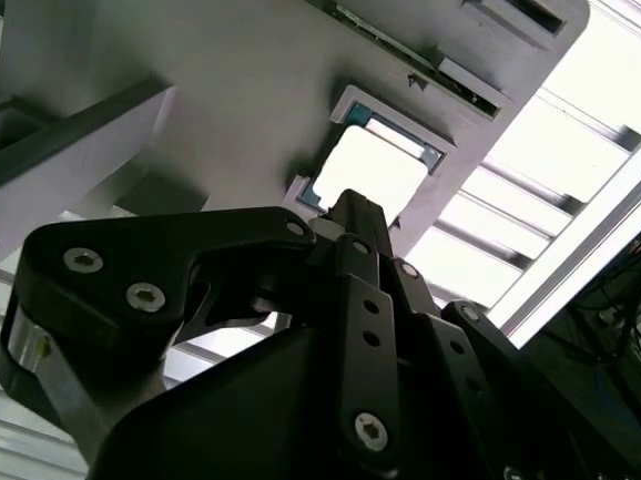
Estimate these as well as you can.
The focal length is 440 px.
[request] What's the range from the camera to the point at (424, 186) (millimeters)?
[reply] About 218 millimeters
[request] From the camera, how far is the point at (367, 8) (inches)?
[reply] About 7.1 inches
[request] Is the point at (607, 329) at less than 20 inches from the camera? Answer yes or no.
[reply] No
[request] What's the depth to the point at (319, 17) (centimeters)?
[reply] About 18.3 centimeters
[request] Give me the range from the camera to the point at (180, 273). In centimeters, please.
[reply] About 8.2 centimeters
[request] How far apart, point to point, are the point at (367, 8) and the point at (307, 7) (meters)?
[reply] About 0.025 meters
